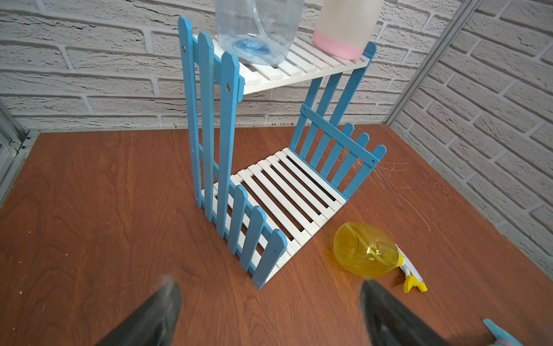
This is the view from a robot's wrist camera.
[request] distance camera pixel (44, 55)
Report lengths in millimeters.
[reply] About 377 mm.
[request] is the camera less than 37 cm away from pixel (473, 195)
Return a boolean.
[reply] False
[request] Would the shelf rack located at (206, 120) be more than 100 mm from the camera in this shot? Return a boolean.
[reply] True
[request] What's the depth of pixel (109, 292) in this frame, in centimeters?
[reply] It's roughly 28.4 cm from the lens.
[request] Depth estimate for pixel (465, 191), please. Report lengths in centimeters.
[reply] Estimated at 66.5 cm.
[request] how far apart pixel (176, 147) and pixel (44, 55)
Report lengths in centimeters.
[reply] Close to 27.4 cm.
